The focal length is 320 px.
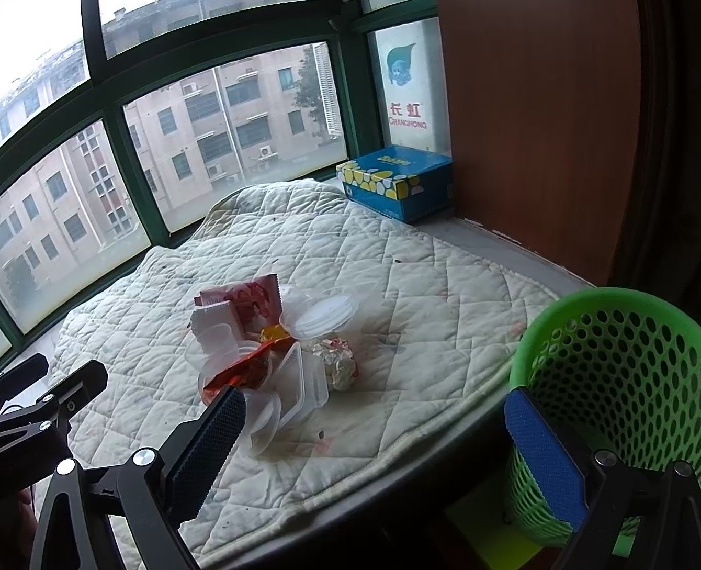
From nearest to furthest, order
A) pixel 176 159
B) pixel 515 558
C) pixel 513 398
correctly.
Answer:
pixel 513 398 < pixel 515 558 < pixel 176 159

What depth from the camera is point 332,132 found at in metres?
0.866

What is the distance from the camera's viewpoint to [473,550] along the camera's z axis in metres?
0.282

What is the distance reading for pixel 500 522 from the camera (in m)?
0.298

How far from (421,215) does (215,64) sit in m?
0.613

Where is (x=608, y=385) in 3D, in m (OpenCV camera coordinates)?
(0.331, 0.128, 0.303)

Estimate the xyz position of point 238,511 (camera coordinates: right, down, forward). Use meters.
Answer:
(-0.103, 0.197, 0.220)

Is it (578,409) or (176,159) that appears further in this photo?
(176,159)

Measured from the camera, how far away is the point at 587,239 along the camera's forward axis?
0.325 meters

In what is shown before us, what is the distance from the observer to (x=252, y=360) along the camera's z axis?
0.299m

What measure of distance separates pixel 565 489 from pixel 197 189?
88.8cm

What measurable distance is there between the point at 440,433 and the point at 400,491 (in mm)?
64

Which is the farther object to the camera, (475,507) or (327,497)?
(475,507)

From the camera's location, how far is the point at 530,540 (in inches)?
10.09

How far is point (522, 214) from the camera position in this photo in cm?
40.9

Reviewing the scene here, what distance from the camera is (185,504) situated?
6.2 centimetres

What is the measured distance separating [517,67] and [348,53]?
58.4 centimetres

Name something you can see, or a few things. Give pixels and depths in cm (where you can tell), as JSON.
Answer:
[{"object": "crumpled paper ball", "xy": [339, 360], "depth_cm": 28.7}, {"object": "green mesh basket", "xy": [634, 379]}]
